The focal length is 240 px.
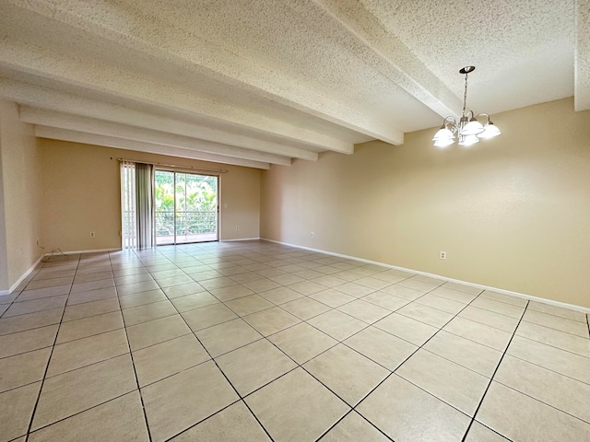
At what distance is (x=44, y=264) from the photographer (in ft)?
13.9

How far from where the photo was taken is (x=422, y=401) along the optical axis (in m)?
1.44

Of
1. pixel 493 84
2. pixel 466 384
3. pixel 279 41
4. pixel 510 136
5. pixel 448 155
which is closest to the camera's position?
pixel 466 384

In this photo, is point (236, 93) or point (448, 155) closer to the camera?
point (236, 93)

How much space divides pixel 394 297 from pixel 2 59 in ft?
14.6

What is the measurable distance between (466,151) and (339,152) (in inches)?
91.2

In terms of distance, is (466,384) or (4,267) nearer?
(466,384)

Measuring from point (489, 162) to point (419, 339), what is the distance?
275 cm

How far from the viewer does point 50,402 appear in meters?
1.36

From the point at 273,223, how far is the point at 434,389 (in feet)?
20.9

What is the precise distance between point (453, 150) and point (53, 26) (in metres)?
4.70

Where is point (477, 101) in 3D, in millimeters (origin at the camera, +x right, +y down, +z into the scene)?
(2270, -1481, 2951)

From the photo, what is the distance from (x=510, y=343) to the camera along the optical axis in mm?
2078

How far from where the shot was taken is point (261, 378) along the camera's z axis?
5.22 feet

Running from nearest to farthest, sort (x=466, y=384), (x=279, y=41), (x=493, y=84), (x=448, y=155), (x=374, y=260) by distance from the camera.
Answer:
(x=466, y=384)
(x=279, y=41)
(x=493, y=84)
(x=448, y=155)
(x=374, y=260)

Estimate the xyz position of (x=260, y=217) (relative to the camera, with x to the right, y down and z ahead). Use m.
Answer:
(-1.19, -0.11, 8.20)

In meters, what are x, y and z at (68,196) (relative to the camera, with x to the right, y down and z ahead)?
(-4.84, -0.52, 5.08)

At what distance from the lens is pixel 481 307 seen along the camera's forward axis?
284cm

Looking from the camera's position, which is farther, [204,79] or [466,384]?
[204,79]

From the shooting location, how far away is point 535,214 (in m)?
3.01

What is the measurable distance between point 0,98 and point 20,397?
3278 mm

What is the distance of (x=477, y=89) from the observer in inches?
105

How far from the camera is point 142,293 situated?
3041mm
